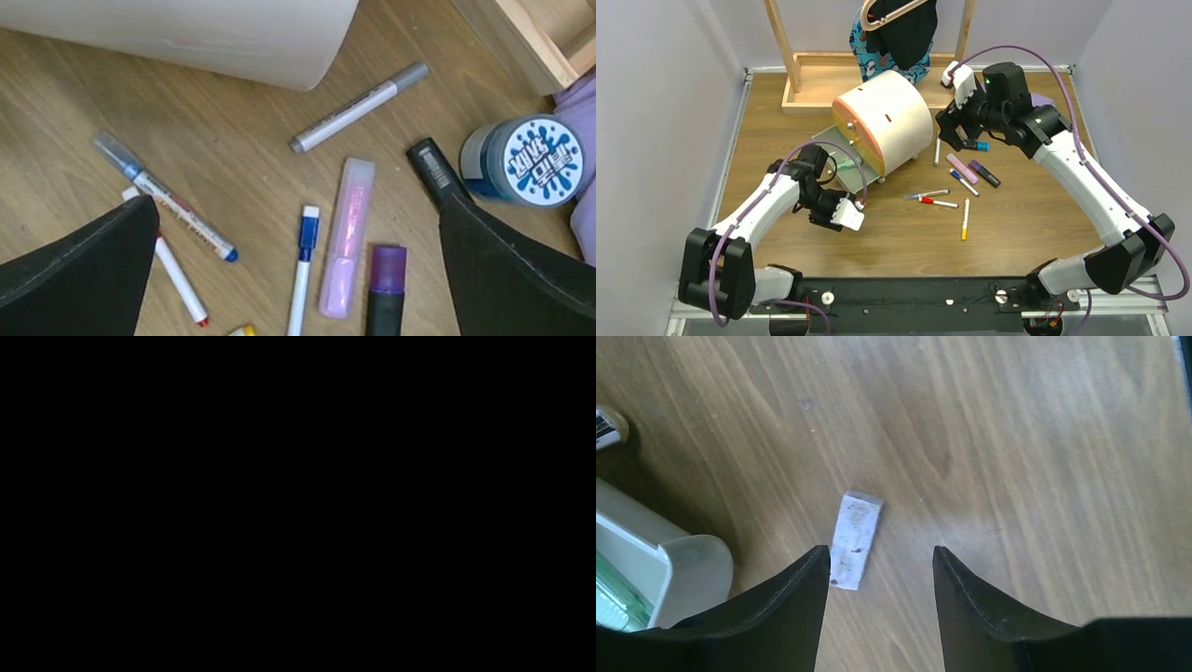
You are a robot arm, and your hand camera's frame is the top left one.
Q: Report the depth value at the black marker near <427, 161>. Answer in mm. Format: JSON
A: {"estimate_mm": 410}
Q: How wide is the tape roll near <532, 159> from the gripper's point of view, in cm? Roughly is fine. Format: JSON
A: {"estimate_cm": 6}
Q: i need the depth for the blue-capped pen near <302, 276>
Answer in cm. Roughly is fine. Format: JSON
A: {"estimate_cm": 39}
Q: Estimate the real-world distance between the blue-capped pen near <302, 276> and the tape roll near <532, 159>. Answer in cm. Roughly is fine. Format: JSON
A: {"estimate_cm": 18}
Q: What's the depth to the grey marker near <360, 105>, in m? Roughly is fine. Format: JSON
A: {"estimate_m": 0.41}
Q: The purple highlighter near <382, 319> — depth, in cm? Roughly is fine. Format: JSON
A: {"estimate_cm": 39}
